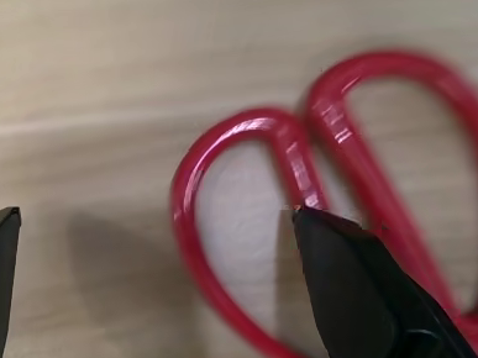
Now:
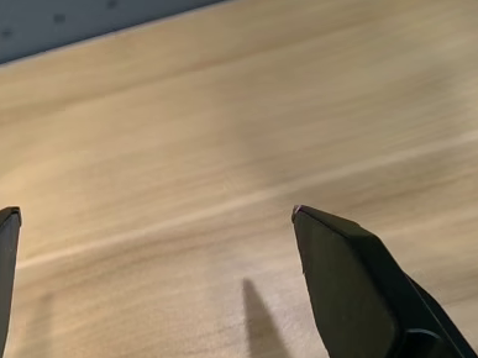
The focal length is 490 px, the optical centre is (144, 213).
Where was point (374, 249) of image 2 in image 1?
on the gripper
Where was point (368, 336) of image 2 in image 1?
on the gripper
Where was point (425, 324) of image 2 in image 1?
on the gripper
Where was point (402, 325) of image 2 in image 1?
on the gripper
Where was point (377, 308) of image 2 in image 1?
on the gripper
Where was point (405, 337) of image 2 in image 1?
on the gripper
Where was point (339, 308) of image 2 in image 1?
on the gripper
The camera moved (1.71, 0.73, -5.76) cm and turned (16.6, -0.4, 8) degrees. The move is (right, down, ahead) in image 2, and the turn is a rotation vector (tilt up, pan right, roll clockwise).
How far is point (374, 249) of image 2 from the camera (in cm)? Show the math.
Same point in image 1: it moves with the camera, so can't triangulate
Depth by eye ~ 10.0 cm
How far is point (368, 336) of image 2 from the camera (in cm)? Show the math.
Same point in image 1: it moves with the camera, so can't triangulate
Depth by eye ~ 9.2 cm
